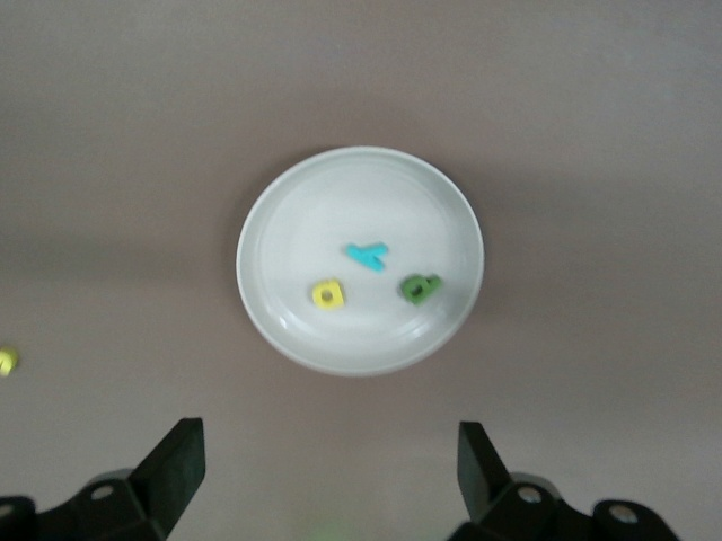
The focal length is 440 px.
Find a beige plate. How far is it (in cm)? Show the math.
Pixel: (339, 191)
Edge pixels: (236, 261), (483, 261)
Size in the image = 483 - 236 = 247 px
Real size ~ 19.8 cm
Distance from the camera = focal length * real size / size in the image = 440 * 19.8 / 247 = 35.3 cm
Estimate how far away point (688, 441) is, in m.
0.50
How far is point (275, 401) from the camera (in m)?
0.43
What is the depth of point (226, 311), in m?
0.39
